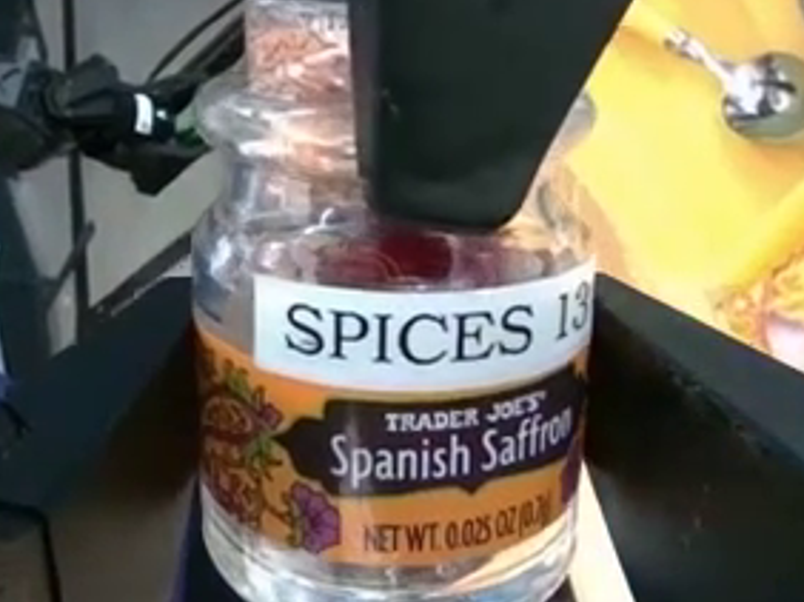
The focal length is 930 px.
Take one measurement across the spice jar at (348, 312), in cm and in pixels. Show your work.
True span ≈ 3.7 cm
Endpoints: (198, 312), (591, 312)
Span in pixels = 591 - 198 = 393 px
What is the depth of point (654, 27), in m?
0.470
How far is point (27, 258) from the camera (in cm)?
272.7
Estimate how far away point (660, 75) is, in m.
0.464
